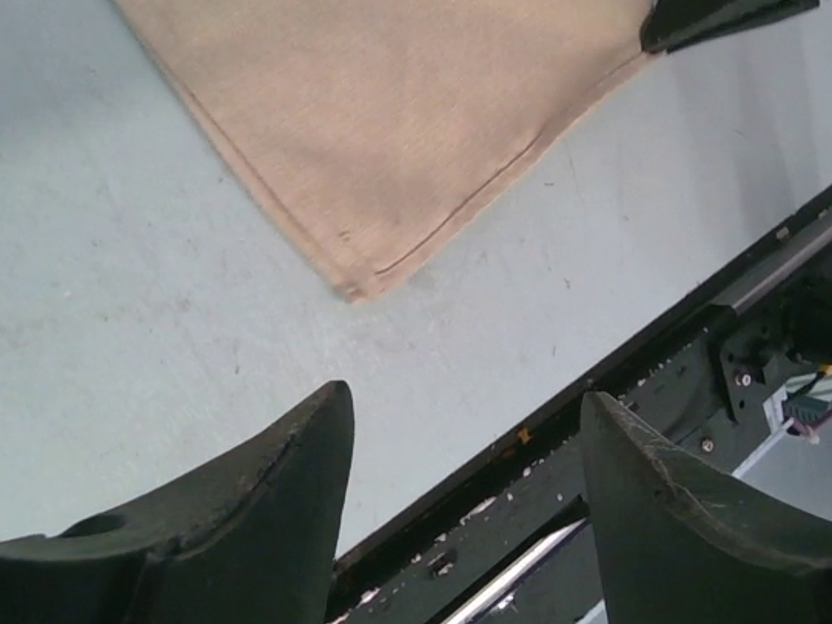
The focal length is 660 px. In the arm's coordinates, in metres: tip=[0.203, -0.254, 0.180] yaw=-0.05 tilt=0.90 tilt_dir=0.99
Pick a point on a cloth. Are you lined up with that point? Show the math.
Cloth: at (382, 74)
Going straight down, the gripper lands at: (256, 318)
Error right in the image ~ 0.063 m
Error up in the image ~ 0.110 m
Image right, in the arm's axes = (cos(yaw), sin(yaw)) = (cos(-0.05), sin(-0.05)) = (0.999, -0.050)
Image up, in the arm's axes = (-sin(yaw), cos(yaw)) = (0.050, 0.999)
Move = error right * image right + error up * image up = 0.063 * (0.999, -0.050) + 0.110 * (0.050, 0.999) = (0.068, 0.107) m
Target = tip + move = (0.203, -0.254) + (0.068, 0.107) = (0.271, -0.147) m
Length of the move = sqrt(0.068**2 + 0.107**2) = 0.127 m
Lined up (within 0.02 m)? 0.127 >= 0.02, so no
